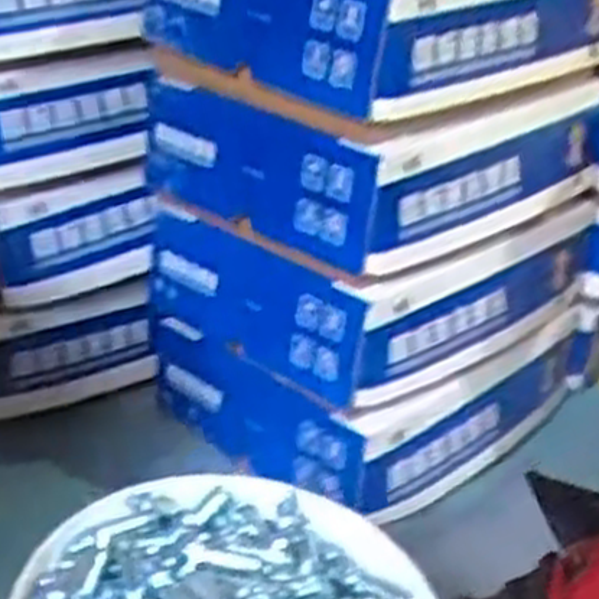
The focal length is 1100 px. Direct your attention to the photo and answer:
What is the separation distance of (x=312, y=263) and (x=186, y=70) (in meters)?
0.24

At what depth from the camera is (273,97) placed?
38.42 inches

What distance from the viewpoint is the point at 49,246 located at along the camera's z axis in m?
1.12

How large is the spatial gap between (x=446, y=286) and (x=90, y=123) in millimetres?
395

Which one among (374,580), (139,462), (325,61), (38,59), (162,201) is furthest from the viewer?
(139,462)

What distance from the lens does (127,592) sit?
65.9 centimetres

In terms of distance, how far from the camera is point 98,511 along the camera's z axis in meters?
0.71

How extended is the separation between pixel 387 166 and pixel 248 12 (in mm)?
172

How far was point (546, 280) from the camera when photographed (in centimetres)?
117.8

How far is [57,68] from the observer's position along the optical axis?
1.06m

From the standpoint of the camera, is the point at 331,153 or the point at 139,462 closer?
the point at 331,153

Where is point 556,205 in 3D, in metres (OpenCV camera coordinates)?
(0.261, -0.096, 1.140)

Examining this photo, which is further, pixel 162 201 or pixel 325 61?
pixel 162 201

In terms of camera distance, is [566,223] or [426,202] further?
[566,223]

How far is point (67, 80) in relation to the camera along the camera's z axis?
42.65 inches

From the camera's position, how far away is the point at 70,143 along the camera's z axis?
1107 mm

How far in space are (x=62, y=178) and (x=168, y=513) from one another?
1.612ft

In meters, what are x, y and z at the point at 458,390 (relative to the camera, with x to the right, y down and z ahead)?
(0.158, 0.091, 1.119)

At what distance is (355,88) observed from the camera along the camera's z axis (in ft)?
2.91

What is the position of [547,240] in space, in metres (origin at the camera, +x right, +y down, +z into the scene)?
(0.255, -0.061, 1.156)

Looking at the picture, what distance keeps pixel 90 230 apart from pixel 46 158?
0.306ft

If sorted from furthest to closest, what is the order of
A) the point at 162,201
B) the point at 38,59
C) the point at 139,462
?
the point at 139,462
the point at 162,201
the point at 38,59

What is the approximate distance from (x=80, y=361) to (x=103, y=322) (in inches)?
1.97
